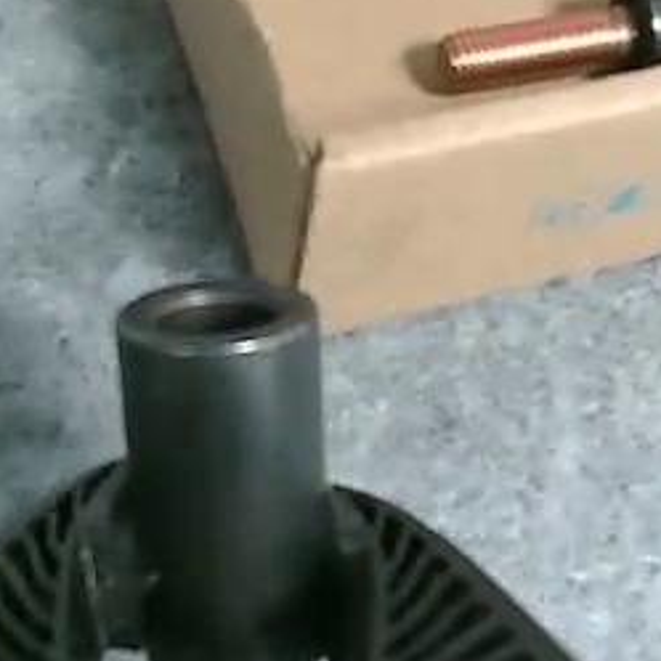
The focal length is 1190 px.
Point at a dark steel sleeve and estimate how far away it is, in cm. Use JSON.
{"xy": [224, 497], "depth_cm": 10.6}
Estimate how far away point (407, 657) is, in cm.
9.7
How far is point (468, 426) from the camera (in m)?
0.170
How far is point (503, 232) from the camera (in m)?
0.157
